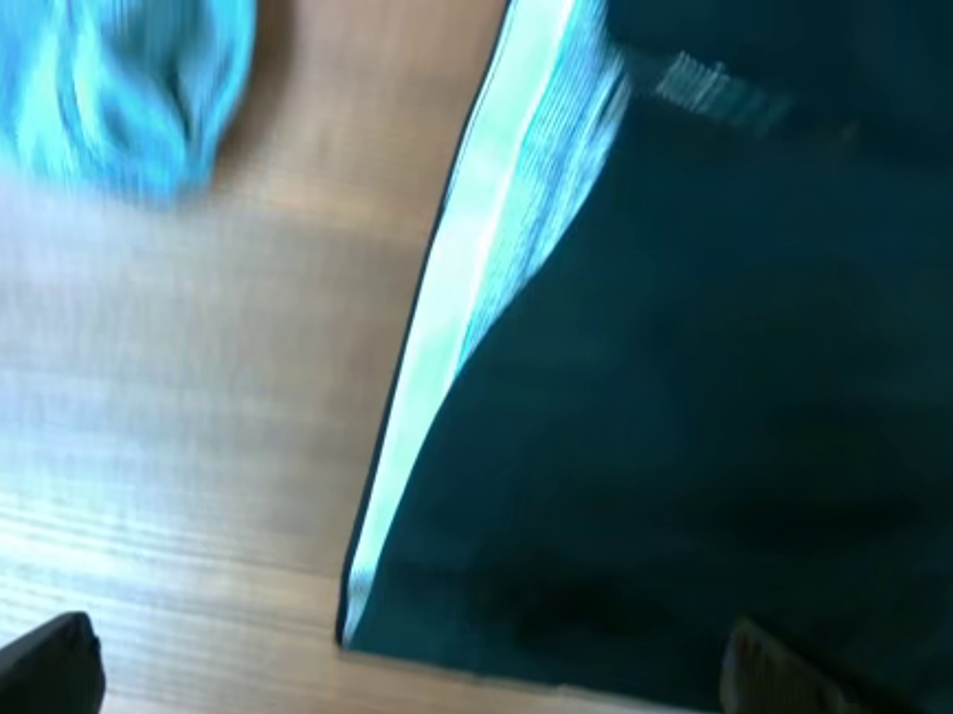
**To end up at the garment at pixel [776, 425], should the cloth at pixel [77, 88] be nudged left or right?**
Right

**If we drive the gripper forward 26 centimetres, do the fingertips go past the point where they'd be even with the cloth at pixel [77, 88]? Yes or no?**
Yes

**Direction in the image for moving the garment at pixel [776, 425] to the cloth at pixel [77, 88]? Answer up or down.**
Up

